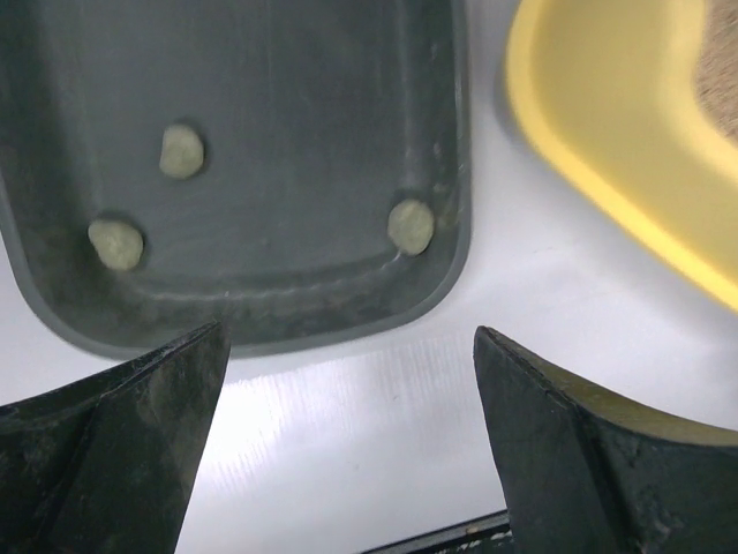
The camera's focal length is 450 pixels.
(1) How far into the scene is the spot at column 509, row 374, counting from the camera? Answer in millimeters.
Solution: Approximately 125 mm.
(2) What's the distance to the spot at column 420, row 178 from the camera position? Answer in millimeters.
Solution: Its depth is about 317 mm.
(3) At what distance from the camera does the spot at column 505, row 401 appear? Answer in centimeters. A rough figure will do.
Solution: Estimated at 13 cm.
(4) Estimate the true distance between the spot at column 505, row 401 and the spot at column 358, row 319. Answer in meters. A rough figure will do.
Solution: I'd say 0.16 m.
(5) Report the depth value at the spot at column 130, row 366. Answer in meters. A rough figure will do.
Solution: Close to 0.10 m.
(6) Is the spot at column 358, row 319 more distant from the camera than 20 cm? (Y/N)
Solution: Y
